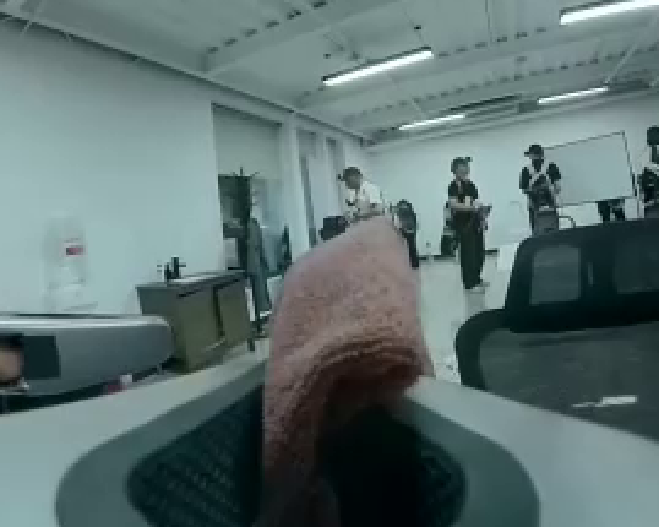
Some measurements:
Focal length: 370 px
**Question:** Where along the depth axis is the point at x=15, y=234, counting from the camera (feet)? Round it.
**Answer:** 7 feet

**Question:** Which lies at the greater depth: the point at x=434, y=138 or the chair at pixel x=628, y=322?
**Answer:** the point at x=434, y=138

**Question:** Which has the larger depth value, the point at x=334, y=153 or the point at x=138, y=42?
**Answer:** the point at x=334, y=153

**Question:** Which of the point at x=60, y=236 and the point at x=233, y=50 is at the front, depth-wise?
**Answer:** the point at x=60, y=236

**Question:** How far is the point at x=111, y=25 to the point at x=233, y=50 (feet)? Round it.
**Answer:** 4 feet

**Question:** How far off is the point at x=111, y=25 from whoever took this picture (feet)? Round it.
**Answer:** 8 feet

